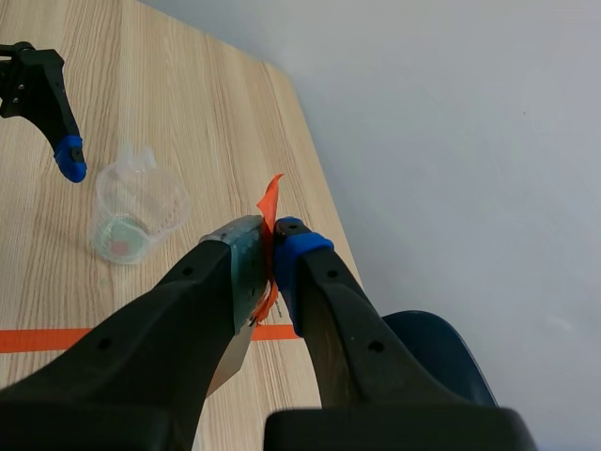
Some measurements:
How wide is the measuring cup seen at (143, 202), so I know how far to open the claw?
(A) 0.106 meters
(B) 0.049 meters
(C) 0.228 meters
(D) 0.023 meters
A
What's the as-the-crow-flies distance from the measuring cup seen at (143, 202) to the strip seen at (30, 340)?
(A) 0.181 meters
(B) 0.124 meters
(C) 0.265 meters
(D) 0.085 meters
A
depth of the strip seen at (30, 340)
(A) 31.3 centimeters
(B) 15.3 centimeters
A
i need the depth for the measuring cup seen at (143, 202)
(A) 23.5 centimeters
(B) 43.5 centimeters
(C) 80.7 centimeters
B
